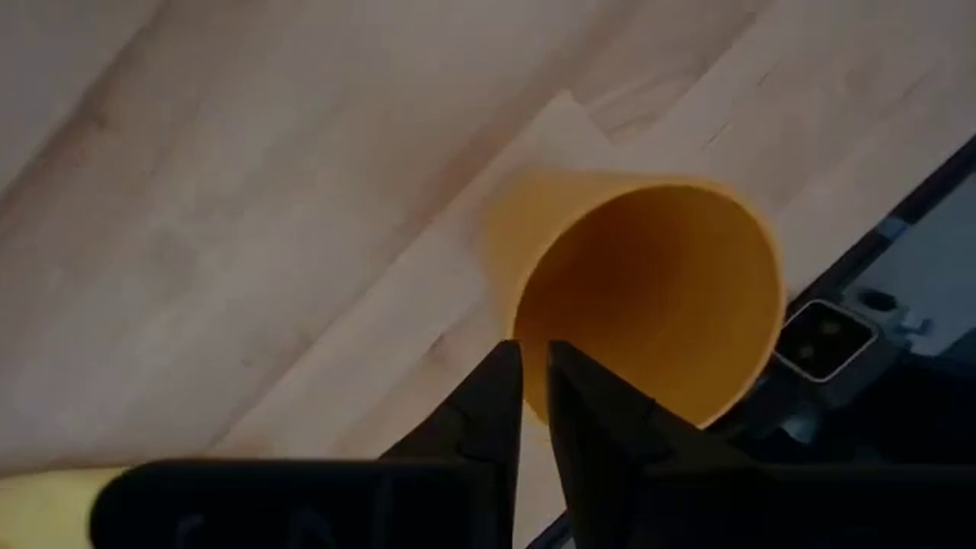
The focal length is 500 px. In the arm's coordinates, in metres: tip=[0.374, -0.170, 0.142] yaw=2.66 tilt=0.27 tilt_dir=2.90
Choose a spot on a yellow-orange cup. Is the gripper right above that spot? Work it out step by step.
Yellow-orange cup: at (632, 261)
Where the gripper would land: (437, 238)
Error right in the picture ≈ 0.072 m
Error up in the picture ≈ -0.002 m
Picture right, in the arm's axes = (cos(yaw), sin(yaw)) = (cos(2.66), sin(2.66)) = (-0.886, 0.463)
Picture up, in the arm's axes = (-sin(yaw), cos(yaw)) = (-0.463, -0.886)
Move = error right × picture right + error up × picture up = 0.072 × (-0.886, 0.463) + (-0.002) × (-0.463, -0.886) = (-0.063, 0.035) m
New position = tip + move = (0.374, -0.170) + (-0.063, 0.035) = (0.311, -0.135) m
Distance to move = √((-0.063)² + 0.035²) = 0.072 m
Lined up (within 0.02 m)? 0.072 ≥ 0.02, so no
